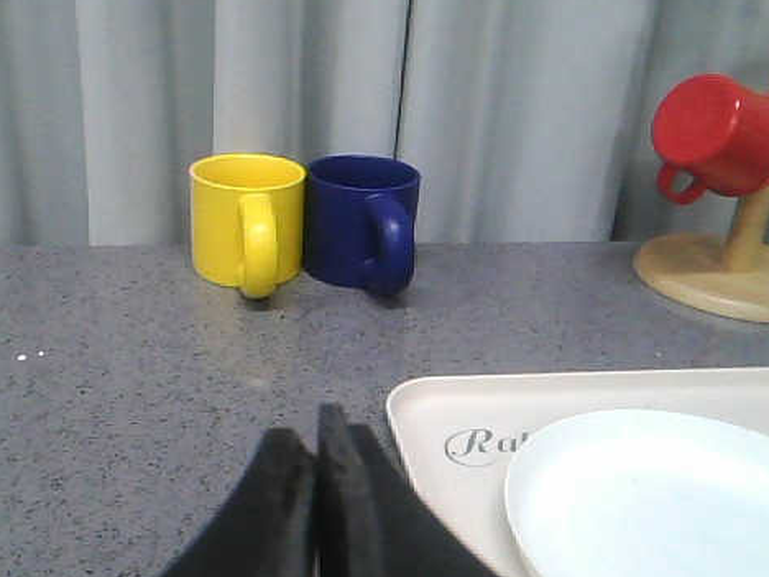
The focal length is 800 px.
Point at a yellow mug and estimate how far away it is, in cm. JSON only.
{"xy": [248, 194], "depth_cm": 57.5}
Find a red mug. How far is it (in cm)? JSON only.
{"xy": [718, 132], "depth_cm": 53.7}
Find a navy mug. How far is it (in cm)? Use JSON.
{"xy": [362, 198], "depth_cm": 58.0}
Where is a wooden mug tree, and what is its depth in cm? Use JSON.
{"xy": [736, 276], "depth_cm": 63.5}
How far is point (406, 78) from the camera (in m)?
0.642
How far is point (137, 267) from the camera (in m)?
0.642
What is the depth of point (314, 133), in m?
0.674
